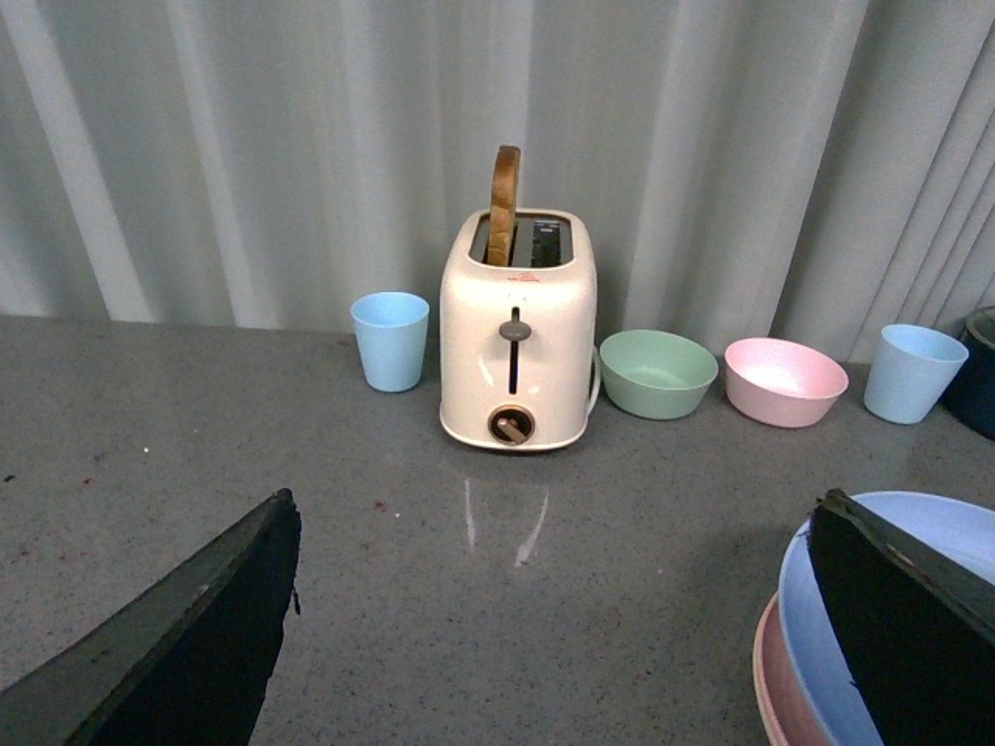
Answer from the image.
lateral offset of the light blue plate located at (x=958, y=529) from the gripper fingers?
272 mm right
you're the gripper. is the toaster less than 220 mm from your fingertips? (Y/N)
N
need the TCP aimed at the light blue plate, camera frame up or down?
down
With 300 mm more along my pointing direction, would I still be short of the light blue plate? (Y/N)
N
